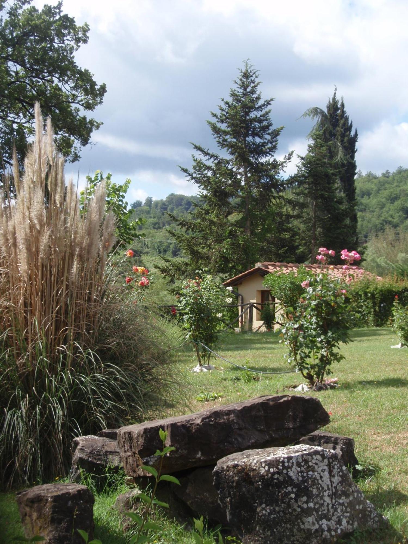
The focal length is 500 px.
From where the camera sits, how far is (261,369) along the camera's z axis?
9938 mm

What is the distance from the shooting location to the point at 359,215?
57.6 meters

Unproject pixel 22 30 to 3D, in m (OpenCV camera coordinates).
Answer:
(-7.04, -9.38, 19.61)

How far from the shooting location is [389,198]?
61.1 m

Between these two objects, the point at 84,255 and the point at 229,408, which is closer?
the point at 229,408

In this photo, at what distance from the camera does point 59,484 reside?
298cm

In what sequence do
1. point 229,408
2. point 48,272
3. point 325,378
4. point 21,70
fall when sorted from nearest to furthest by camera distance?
point 229,408 → point 48,272 → point 325,378 → point 21,70

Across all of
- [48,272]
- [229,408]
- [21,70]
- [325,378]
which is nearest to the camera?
[229,408]

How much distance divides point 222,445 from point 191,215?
2622cm

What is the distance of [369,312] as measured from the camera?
21516 millimetres

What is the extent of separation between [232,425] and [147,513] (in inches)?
30.1

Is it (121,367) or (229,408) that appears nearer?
(229,408)

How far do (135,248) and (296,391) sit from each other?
3497 mm

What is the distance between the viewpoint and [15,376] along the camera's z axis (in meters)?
3.97

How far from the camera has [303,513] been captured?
105 inches

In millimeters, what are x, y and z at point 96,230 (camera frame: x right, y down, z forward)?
(-905, -349, 4270)

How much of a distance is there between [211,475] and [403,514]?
1.25 m

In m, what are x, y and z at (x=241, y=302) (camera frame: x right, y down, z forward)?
(1.81, 1.48, 24.66)

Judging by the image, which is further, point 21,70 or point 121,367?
point 21,70

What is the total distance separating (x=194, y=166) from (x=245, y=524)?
26.6m

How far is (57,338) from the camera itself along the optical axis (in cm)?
422

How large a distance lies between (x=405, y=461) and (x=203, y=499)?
1.99m

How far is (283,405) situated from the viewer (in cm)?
342
